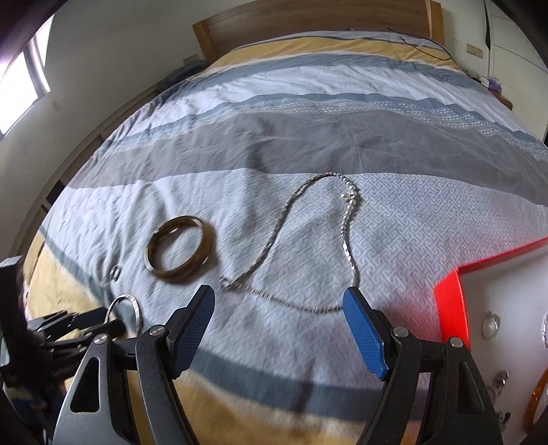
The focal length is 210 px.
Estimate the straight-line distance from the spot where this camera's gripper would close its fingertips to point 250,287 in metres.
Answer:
0.032

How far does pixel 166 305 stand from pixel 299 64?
817mm

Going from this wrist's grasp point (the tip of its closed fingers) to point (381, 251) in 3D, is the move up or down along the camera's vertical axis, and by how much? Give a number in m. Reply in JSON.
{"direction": "up", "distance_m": 0.023}

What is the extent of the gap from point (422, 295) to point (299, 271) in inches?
3.58

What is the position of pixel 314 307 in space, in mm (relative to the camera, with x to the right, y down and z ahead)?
(23, 50, 134)

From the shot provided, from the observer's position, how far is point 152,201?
244mm

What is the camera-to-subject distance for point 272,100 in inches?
13.87

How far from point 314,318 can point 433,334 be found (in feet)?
0.275

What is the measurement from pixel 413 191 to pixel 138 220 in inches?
12.18

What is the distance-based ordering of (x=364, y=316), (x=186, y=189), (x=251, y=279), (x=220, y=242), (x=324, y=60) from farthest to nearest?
(x=324, y=60)
(x=186, y=189)
(x=220, y=242)
(x=251, y=279)
(x=364, y=316)

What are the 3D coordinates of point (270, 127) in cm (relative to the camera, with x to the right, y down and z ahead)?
(-1.3, -15.3, 27.9)

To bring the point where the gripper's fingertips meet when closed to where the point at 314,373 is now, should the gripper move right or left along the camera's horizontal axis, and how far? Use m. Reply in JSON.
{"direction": "right", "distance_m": 0.021}

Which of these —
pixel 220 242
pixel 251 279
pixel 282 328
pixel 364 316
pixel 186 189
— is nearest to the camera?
pixel 364 316

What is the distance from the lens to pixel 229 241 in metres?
0.179

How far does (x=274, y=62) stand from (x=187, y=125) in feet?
2.022

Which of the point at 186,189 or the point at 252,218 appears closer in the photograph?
the point at 252,218

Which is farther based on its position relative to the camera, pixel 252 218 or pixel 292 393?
pixel 252 218

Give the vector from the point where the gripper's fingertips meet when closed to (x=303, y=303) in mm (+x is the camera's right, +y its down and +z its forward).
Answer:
(16, 11, 8)

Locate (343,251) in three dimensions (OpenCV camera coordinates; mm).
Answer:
(48, 13, 152)

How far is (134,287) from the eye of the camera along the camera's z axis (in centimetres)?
17.2

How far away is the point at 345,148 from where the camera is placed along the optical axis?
21.6 cm

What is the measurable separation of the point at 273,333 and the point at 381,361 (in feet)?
0.271

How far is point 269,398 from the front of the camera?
0.104 metres

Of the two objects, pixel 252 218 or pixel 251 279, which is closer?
pixel 251 279

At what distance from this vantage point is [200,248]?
175 mm

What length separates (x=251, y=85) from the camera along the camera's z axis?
487mm

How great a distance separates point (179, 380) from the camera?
0.117 m
